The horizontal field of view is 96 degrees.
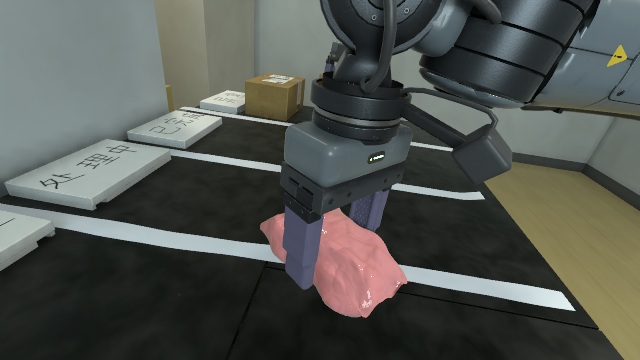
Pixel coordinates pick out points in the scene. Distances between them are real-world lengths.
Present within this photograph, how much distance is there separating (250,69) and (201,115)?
2238mm

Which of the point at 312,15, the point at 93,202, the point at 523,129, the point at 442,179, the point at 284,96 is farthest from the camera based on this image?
the point at 523,129

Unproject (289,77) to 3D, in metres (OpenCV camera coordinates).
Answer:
(-0.103, -0.347, 0.973)

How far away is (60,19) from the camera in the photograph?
18.00 inches

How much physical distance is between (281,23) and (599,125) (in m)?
3.129

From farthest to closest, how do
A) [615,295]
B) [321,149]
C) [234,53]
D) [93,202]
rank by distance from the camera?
1. [234,53]
2. [615,295]
3. [93,202]
4. [321,149]

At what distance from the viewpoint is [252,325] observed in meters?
0.288

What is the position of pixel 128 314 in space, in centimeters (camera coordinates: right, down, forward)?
(-18.8, 13.2, 28.3)

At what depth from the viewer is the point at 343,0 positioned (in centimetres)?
14.8

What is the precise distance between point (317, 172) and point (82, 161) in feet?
1.644

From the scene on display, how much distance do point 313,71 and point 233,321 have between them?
2.802 m

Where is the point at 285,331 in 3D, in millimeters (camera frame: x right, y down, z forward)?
(-34, 151, 286)

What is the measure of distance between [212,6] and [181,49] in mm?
352

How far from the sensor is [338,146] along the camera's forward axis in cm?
17.7

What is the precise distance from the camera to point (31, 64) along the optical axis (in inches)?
16.81

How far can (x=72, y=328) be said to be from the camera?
0.265m

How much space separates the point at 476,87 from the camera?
18.0cm

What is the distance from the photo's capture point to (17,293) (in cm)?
28.8

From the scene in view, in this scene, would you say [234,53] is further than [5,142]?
Yes

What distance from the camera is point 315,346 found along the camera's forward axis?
27.6cm

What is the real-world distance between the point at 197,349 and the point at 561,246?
2.181 metres

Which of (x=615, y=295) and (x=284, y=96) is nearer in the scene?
(x=284, y=96)

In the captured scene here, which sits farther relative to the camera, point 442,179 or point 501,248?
point 442,179
